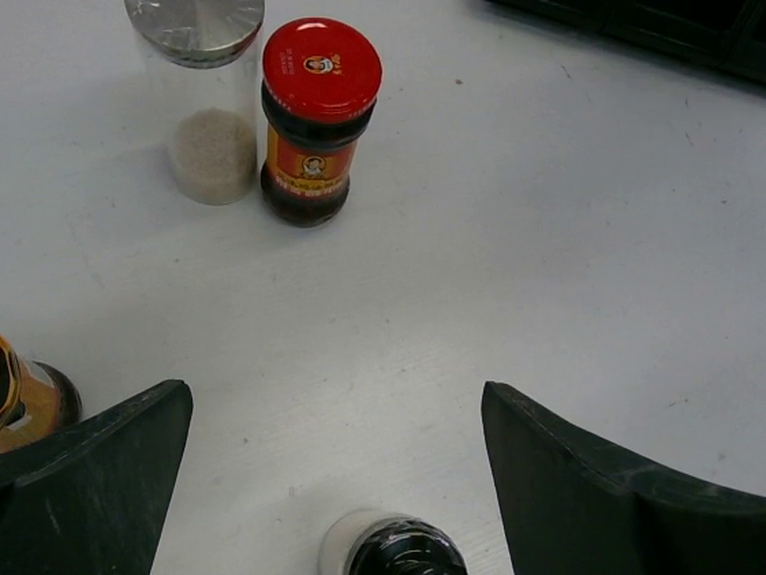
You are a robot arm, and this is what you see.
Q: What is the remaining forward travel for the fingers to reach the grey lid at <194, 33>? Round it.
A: 20 centimetres.
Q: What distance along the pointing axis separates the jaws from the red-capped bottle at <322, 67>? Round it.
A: The red-capped bottle at <322, 67>: 21 centimetres.
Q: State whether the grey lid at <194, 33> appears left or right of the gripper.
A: Should be left.
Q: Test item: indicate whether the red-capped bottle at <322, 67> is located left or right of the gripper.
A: The red-capped bottle at <322, 67>? left.
